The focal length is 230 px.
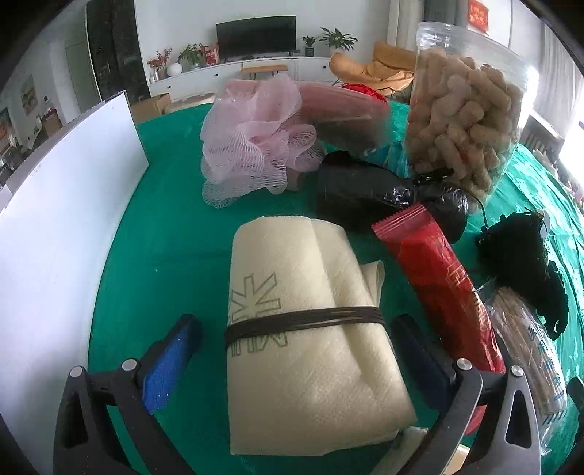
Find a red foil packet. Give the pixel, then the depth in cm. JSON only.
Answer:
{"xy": [434, 278], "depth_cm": 9.1}

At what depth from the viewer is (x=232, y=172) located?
12.5cm

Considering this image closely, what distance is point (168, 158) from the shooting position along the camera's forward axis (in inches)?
8.24

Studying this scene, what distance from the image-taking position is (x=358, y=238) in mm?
139

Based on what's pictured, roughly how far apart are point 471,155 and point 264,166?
149mm

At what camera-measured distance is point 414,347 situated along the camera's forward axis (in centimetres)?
7.8

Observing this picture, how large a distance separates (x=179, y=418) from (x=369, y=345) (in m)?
0.10

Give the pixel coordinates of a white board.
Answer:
(61,226)

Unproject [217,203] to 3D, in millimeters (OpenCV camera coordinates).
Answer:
(-56, -34, 152)

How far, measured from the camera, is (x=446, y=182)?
0.396 ft

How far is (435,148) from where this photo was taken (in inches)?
5.36

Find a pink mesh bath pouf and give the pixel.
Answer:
(255, 135)

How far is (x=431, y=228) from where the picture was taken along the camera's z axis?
9.9 centimetres

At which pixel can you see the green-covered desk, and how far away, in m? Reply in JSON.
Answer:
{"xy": [168, 234], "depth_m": 0.143}

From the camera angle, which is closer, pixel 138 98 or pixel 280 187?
pixel 280 187

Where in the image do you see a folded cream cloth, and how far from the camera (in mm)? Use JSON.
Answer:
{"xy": [307, 329], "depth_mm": 73}

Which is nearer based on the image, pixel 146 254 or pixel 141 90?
pixel 146 254

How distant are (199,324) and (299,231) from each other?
6.8 centimetres

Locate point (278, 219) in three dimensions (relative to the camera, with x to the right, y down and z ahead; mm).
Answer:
(-8, -15, 103)

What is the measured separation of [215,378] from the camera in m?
0.09

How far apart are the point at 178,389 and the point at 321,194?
0.424 feet

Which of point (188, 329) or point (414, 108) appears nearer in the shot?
point (188, 329)
